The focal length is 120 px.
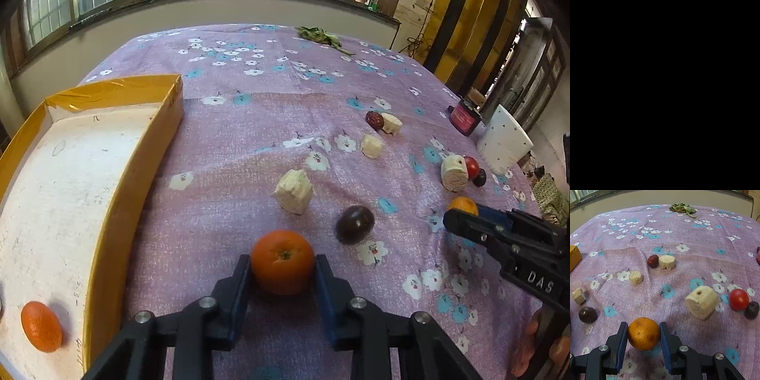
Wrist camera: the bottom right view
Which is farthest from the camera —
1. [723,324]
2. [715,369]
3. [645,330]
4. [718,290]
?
[718,290]

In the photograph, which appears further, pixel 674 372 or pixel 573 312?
pixel 573 312

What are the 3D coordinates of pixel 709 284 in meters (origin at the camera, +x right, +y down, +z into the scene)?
(0.070, -0.002, 0.181)

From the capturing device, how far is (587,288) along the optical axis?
17.7cm

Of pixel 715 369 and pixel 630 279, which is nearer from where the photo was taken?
pixel 715 369

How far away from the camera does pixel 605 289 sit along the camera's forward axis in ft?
0.572

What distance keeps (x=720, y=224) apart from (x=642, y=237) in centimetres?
26.4

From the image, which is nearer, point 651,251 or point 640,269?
point 640,269

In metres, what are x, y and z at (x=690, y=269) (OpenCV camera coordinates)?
(0.044, -0.026, 0.200)

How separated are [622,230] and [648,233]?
105 mm

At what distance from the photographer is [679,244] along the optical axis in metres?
0.255

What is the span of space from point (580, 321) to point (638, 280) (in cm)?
11.4

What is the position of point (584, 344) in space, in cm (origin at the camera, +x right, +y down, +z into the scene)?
(-10.4, 8.1, 12.2)

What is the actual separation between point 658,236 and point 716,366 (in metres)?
0.283

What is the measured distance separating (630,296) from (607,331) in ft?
0.201

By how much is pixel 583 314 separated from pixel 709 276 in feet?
0.660

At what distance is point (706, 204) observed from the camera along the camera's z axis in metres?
0.927

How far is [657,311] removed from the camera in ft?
0.502

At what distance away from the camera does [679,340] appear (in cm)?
8.9

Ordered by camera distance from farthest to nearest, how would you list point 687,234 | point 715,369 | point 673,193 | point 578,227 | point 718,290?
point 578,227
point 673,193
point 687,234
point 718,290
point 715,369

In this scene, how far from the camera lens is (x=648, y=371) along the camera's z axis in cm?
10.7

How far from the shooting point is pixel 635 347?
100mm

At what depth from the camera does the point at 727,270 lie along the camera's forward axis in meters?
0.201
